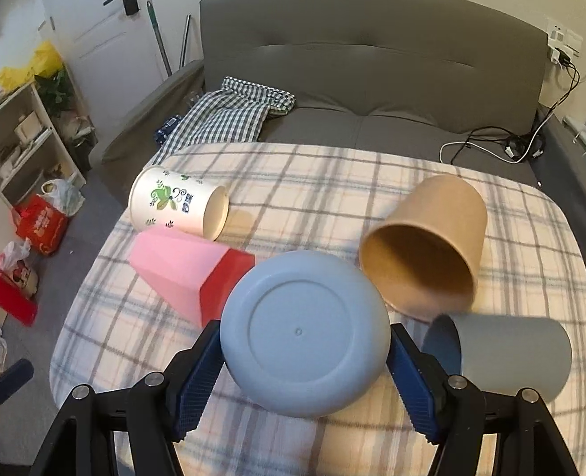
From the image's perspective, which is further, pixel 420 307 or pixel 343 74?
pixel 343 74

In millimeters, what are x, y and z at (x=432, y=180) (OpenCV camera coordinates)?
(109, -47, 193)

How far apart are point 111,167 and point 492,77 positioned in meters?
1.129

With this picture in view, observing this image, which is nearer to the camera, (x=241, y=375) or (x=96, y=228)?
(x=241, y=375)

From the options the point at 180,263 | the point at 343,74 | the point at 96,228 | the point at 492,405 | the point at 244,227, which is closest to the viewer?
the point at 492,405

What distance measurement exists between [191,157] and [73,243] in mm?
1177

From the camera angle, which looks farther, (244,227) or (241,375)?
(244,227)

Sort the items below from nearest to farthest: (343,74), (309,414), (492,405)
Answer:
(492,405), (309,414), (343,74)

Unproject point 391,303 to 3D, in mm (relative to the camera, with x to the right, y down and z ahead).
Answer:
(76, 51, 199)

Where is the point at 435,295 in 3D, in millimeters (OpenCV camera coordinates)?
(114, 45, 196)

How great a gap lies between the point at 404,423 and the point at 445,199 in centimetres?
15.7

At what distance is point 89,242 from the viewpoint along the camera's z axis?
1.026 m

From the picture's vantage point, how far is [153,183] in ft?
0.736

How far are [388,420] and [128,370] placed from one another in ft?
0.685

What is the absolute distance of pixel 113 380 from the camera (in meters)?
0.176

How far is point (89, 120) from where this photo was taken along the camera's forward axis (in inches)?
53.49

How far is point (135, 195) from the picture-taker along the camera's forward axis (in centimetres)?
22.2

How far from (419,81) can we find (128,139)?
0.869 metres

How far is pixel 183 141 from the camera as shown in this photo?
69.0 centimetres

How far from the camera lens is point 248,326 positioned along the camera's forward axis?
0.093m

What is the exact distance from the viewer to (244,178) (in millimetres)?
313

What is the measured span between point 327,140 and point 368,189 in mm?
462

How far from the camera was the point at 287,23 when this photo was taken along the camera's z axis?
0.657 meters
